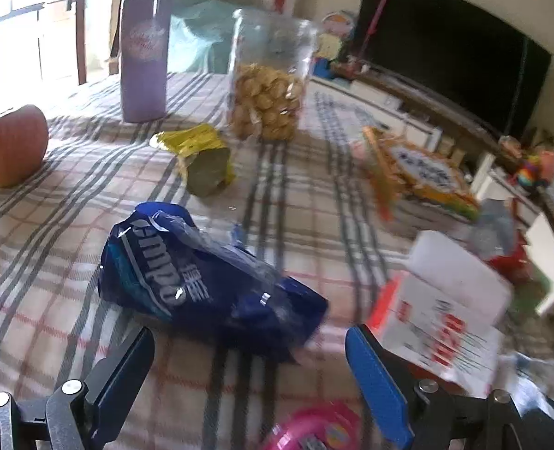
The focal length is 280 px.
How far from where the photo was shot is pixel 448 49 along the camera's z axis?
1.179m

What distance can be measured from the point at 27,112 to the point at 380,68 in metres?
1.798

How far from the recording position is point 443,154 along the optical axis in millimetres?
1424

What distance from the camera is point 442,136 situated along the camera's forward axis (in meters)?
1.391

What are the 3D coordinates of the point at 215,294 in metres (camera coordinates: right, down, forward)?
(-0.025, 0.028, 0.111)

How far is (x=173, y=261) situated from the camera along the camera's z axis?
4.48 inches

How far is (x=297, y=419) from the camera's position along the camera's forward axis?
104mm

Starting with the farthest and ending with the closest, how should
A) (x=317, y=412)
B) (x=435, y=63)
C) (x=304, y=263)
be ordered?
1. (x=435, y=63)
2. (x=304, y=263)
3. (x=317, y=412)

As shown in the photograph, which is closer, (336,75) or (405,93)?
(405,93)

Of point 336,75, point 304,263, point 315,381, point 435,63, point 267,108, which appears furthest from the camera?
point 336,75

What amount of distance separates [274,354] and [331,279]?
0.078 metres

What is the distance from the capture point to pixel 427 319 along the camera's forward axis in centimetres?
13.1

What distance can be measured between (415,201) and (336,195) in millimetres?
76

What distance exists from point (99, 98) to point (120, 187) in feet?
0.953

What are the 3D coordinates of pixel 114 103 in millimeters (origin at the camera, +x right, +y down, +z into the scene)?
(-242, -194, 357)

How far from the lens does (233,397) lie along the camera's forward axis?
0.113 metres

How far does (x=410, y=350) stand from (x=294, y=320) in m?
0.065

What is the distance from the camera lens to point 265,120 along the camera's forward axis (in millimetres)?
304

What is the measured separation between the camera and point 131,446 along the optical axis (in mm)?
85

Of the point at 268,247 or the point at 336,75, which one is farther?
the point at 336,75

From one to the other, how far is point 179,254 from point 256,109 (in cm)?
23.0

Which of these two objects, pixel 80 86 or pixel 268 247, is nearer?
pixel 268 247

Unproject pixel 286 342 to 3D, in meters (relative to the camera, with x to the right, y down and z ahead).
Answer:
(0.005, 0.048, 0.111)
